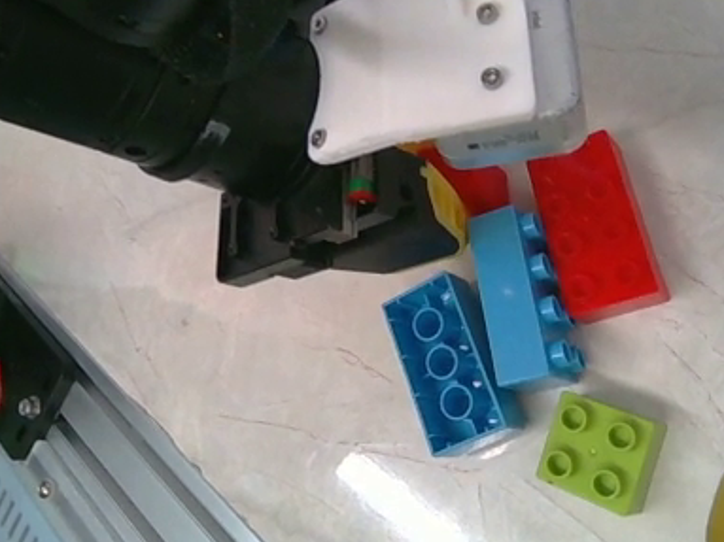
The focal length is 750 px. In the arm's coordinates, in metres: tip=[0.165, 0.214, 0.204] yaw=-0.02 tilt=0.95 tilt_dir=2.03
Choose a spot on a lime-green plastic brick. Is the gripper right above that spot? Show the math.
Lime-green plastic brick: pixel (602, 450)
Going straight down, the gripper lands at: (659, 501)
Error right in the picture ≈ -0.012 m
Error up in the picture ≈ 0.016 m
Picture right, in the arm's axes = (cos(yaw), sin(yaw)) = (cos(-0.02), sin(-0.02)) = (1.000, -0.020)
Picture up, in the arm's axes = (-sin(yaw), cos(yaw)) = (0.020, 1.000)
Move = error right * picture right + error up * picture up = -0.012 * (1.000, -0.020) + 0.016 * (0.020, 1.000) = (-0.012, 0.016) m
Goal = tip + move = (0.165, 0.214) + (-0.012, 0.016) = (0.153, 0.230) m
Length of the move = sqrt((-0.012)^2 + 0.016^2) = 0.02000 m
Lined up (within 0.02 m)? 0.02000 >= 0.02, so no
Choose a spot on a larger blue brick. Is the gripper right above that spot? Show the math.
Larger blue brick: pixel (437, 327)
Going straight down, the gripper lands at: (659, 501)
Error right in the picture ≈ -0.072 m
Error up in the picture ≈ 0.066 m
Picture right, in the arm's axes = (cos(yaw), sin(yaw)) = (cos(-0.02), sin(-0.02)) = (1.000, -0.020)
Picture up, in the arm's axes = (-sin(yaw), cos(yaw)) = (0.020, 1.000)
Move = error right * picture right + error up * picture up = -0.072 * (1.000, -0.020) + 0.066 * (0.020, 1.000) = (-0.071, 0.067) m
Goal = tip + move = (0.165, 0.214) + (-0.071, 0.067) = (0.094, 0.281) m
Length of the move = sqrt((-0.071)^2 + 0.067^2) = 0.098 m
Lined up (within 0.02 m)? 0.098 >= 0.02, so no
